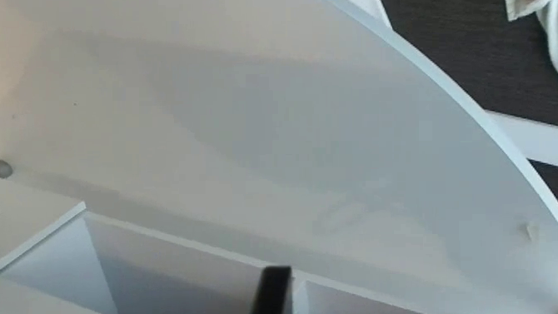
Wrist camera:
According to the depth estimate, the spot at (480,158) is 437 millimetres from the camera.
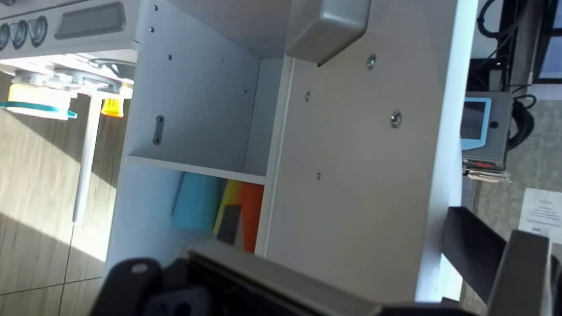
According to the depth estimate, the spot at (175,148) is 590 millimetres from the camera.
